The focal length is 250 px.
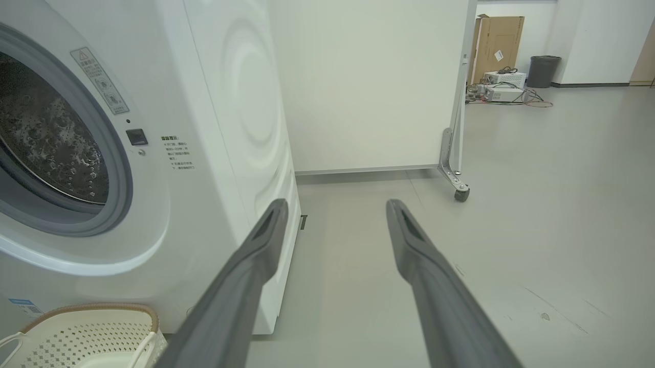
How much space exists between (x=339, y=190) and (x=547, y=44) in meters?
3.357

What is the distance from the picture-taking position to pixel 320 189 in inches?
46.63

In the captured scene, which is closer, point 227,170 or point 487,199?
point 227,170

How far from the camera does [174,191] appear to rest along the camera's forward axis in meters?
0.346

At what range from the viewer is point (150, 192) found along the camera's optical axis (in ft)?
1.219

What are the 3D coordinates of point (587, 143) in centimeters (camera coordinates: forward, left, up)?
(133.2, -146.8, 33.1)

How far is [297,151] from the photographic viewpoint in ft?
3.537

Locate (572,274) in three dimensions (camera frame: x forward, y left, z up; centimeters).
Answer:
(62.8, -64.8, -18.8)

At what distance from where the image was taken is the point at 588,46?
2.315 m

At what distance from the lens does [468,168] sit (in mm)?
1206

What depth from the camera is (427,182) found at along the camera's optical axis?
44.56 inches

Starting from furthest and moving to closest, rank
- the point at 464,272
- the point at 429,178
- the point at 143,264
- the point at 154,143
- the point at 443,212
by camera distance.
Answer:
the point at 429,178
the point at 443,212
the point at 464,272
the point at 143,264
the point at 154,143

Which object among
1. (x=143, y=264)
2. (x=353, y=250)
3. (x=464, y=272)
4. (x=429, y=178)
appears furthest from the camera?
(x=429, y=178)

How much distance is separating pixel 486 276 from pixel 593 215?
0.539 metres

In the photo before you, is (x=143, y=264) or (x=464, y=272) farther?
(x=464, y=272)

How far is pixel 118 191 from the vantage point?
373 millimetres

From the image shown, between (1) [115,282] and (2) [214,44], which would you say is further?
(1) [115,282]

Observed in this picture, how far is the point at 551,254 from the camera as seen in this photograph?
2.284 feet

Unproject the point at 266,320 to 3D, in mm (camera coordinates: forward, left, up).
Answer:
(524, 122, -246)

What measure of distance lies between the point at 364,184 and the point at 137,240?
91.8 centimetres

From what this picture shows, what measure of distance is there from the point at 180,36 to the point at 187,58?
2.2 centimetres

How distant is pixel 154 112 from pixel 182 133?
36mm

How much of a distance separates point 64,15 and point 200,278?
1.279 feet
